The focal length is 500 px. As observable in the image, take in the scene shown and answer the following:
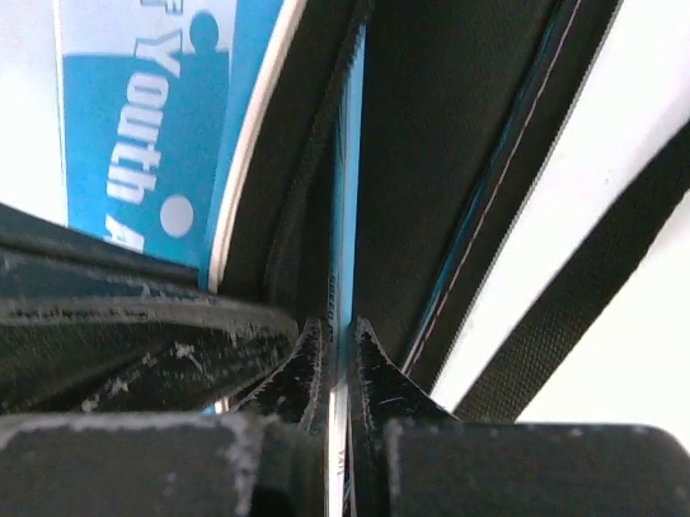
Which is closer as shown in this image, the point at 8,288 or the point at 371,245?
the point at 8,288

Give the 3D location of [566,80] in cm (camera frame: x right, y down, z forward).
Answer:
(6.7, -5.4, 15.0)

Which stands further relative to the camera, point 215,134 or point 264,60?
point 215,134

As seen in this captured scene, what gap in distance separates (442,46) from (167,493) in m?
0.15

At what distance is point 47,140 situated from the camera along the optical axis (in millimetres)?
199

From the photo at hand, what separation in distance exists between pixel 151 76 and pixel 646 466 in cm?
15.8

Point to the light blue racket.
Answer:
(347,155)

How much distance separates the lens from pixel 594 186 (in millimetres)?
157

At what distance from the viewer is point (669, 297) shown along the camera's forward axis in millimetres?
158

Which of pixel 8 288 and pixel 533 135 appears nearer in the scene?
pixel 8 288

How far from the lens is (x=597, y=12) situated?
14.4 centimetres

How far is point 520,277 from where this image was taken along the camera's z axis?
167 mm

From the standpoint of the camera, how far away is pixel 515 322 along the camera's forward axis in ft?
0.56

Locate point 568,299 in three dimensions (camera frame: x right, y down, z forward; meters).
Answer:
(0.073, 0.013, 0.162)

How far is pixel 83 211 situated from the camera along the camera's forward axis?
164 millimetres

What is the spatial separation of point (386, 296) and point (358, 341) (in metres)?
0.06

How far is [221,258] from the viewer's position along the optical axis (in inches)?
4.09

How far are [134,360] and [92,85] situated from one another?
107mm
